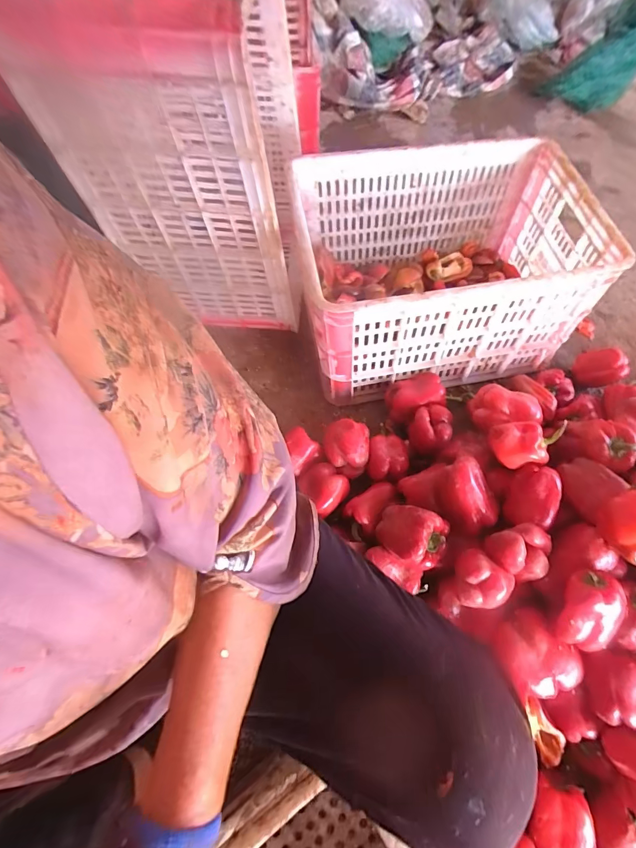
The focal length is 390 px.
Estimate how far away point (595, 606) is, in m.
0.514
